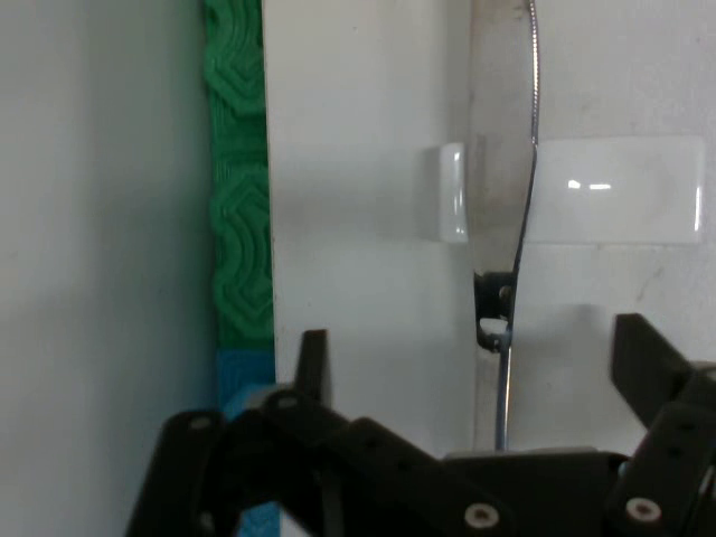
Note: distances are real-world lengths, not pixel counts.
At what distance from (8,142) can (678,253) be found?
0.988 ft

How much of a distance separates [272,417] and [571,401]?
4.83 inches

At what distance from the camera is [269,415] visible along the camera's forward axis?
0.435ft

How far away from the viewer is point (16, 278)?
339mm

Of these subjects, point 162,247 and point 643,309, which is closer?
point 643,309

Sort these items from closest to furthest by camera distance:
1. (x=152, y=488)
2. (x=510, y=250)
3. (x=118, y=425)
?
(x=152, y=488), (x=510, y=250), (x=118, y=425)

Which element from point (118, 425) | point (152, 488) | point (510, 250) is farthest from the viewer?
point (118, 425)

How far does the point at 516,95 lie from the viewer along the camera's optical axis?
192mm

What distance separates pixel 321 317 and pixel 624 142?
115 millimetres

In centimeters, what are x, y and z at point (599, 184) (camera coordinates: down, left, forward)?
(-2.4, -7.0, 19.8)

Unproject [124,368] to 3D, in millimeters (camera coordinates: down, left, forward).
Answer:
(63, 145, 421)

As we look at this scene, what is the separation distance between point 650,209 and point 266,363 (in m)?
0.34

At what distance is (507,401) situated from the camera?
0.707 feet

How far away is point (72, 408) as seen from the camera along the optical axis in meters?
0.38

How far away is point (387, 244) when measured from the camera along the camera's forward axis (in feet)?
0.77

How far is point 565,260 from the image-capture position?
0.22 metres

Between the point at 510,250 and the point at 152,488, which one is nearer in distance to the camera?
the point at 152,488

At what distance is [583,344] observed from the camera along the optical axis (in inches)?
8.54

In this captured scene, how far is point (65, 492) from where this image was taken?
1.227 ft

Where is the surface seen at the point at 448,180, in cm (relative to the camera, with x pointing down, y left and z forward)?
(-2.7, -2.7, 20.8)

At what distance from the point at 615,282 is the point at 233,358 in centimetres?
34.6

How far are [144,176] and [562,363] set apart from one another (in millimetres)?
314

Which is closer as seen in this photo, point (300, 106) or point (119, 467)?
point (300, 106)
